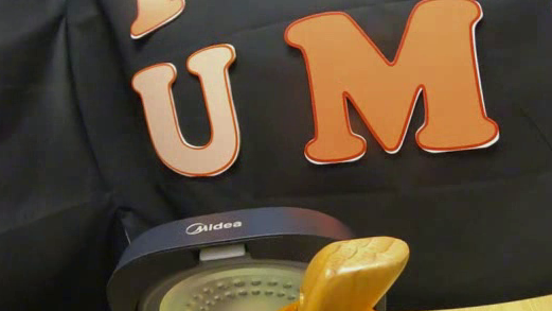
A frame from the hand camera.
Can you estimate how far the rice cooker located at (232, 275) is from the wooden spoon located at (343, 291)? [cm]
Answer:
approx 14.7 centimeters
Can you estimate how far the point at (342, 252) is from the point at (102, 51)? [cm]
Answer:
approx 107.9 centimeters
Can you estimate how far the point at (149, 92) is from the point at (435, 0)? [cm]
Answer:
approx 69.2 centimeters
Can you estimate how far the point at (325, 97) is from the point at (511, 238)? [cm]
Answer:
approx 48.8 centimeters
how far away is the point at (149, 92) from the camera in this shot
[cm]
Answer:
Depth: 80.7 centimeters.
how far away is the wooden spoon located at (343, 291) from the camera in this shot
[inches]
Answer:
It's roughly 3.9 inches from the lens.
